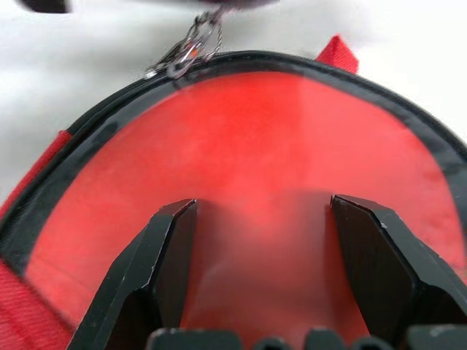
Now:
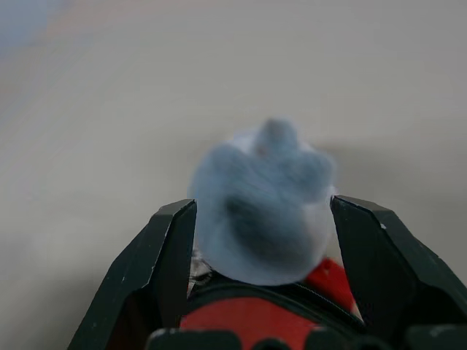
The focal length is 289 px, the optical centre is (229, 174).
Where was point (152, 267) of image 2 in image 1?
on the gripper
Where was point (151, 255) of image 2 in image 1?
on the gripper
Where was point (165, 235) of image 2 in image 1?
on the gripper
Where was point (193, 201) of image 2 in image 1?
on the gripper
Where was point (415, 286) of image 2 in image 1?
on the gripper
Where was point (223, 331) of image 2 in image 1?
on the gripper
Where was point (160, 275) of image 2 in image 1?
on the gripper
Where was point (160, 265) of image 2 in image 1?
on the gripper
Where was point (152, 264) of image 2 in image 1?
on the gripper
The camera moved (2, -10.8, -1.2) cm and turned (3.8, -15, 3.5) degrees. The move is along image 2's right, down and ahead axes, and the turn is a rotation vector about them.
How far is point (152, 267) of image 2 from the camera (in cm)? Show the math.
Match in image 1: it moves with the camera, so can't triangulate
Depth ≈ 6.5 cm
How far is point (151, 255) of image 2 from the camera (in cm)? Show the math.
Match in image 1: it moves with the camera, so can't triangulate
Depth ≈ 6.7 cm
